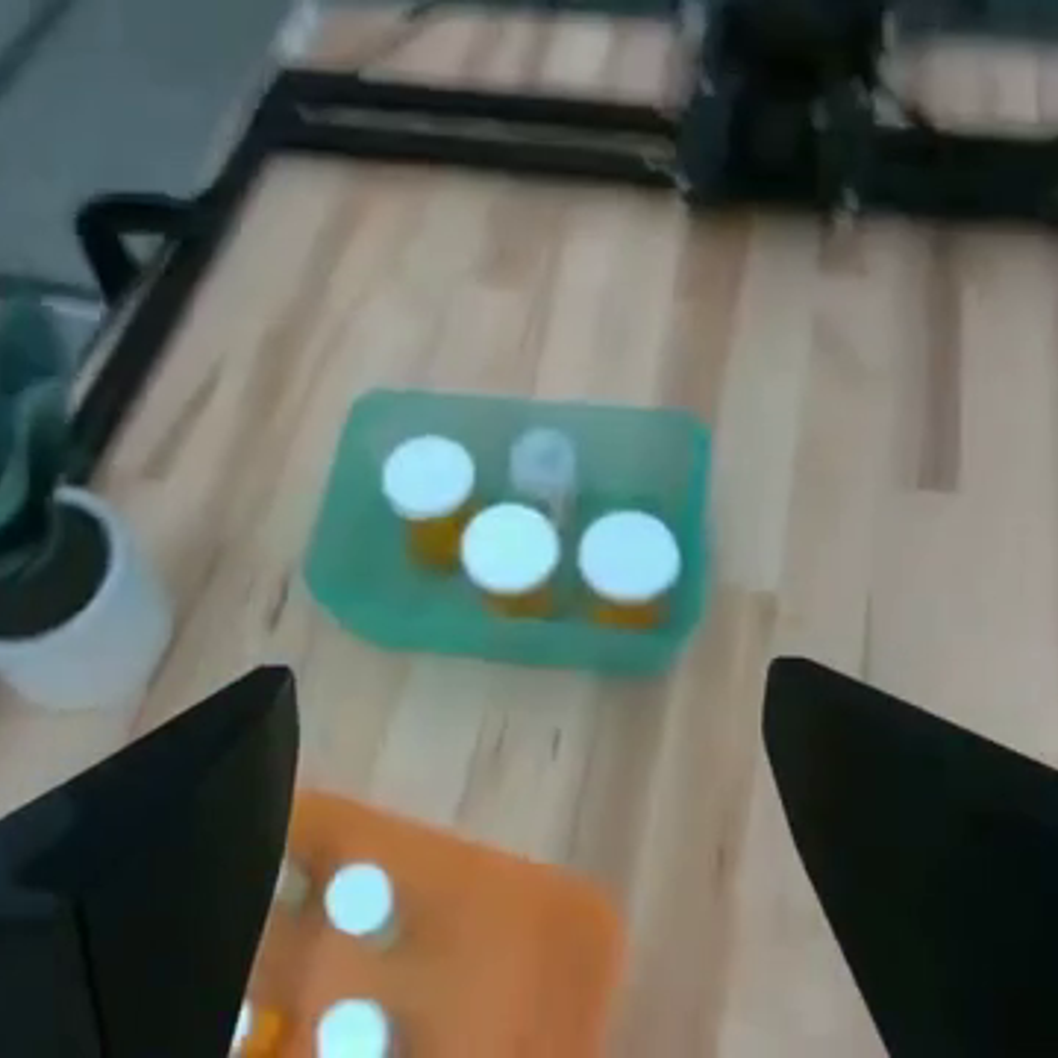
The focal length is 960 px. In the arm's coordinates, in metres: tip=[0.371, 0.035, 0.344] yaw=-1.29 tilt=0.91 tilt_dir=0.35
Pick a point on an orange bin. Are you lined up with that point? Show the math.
Orange bin: at (492, 983)
Where the gripper would land if lowered straight down: (540, 1016)
Gap right in the picture ≈ -0.021 m
Gap up in the picture ≈ 0.013 m
Picture right, in the arm's axes = (cos(yaw), sin(yaw)) = (cos(-1.29), sin(-1.29)) = (0.277, -0.961)
Picture up, in the arm's axes = (-sin(yaw), cos(yaw)) = (0.961, 0.277)
Move = gap right · picture right + gap up · picture up = -0.021 · (0.277, -0.961) + 0.013 · (0.961, 0.277) = (0.007, 0.024) m
Goal = tip + move = (0.371, 0.035) + (0.007, 0.024) = (0.378, 0.059) m
Length of the move = √(0.007² + 0.024²) = 0.025 m
Lined up (within 0.02 m)? 0.025 ≥ 0.02, so no
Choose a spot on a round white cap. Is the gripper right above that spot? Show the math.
Round white cap: at (627, 545)
Where the gripper would land if lowered straight down: (540, 1016)
Gap right in the picture ≈ 0.050 m
Gap up in the picture ≈ 0.189 m
Picture right, in the arm's axes = (cos(yaw), sin(yaw)) = (cos(-1.29), sin(-1.29)) = (0.277, -0.961)
Picture up, in the arm's axes = (-sin(yaw), cos(yaw)) = (0.961, 0.277)
Move = gap right · picture right + gap up · picture up = 0.050 · (0.277, -0.961) + 0.189 · (0.961, 0.277) = (0.195, 0.004) m
Goal = tip + move = (0.371, 0.035) + (0.195, 0.004) = (0.566, 0.039) m
Length of the move = √(0.195² + 0.004²) = 0.195 m
Lined up (within 0.02 m)? 0.195 ≥ 0.02, so no
